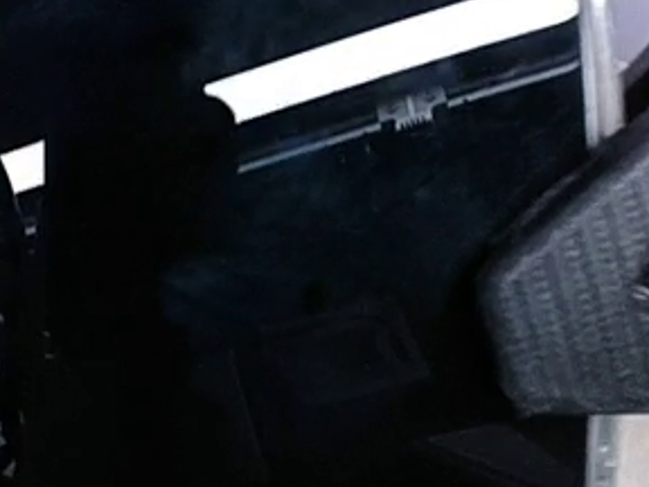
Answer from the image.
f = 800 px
(1) Camera distance of the phone seen at (233,307)? Give it in inches.
Solution: 3
(2) The spot at pixel (303,258) — depth? Give it in inches.
Solution: 3
(3) How far into the scene is the spot at pixel (7,420), counting from the camera? Give it in inches.
Solution: 3
(4) Give me the direct distance from the spot at pixel (7,420) to the phone seen at (233,307). Give it in inches.
Solution: 1
(5) Using depth, how far is the spot at pixel (424,10) from the spot at pixel (303,258)? Give it in inches.
Solution: 1
(6) So how far away from us is the spot at pixel (424,10) in this picture? Give it in inches.
Solution: 3
(7) Find the depth of the spot at pixel (341,424). Give it in inches.
Solution: 3
(8) I need to know: is the spot at pixel (370,215) over 2 inches from the camera? Answer yes or no.
Solution: Yes.
